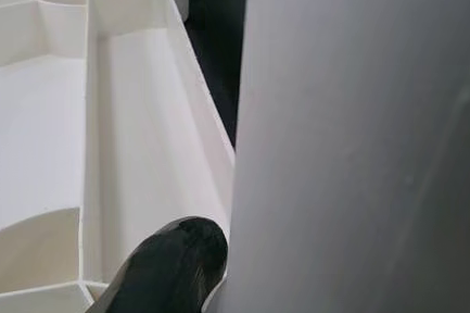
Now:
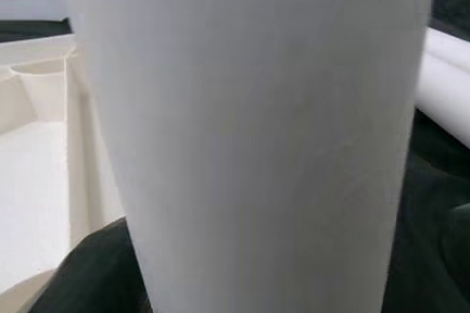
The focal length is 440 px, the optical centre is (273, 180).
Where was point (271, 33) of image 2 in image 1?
out of view
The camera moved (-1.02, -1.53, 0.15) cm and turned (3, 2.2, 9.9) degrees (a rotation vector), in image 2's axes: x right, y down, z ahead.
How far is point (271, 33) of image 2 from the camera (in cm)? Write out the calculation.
Match in image 1: out of view, so can't triangulate
Depth ≈ 4.1 cm
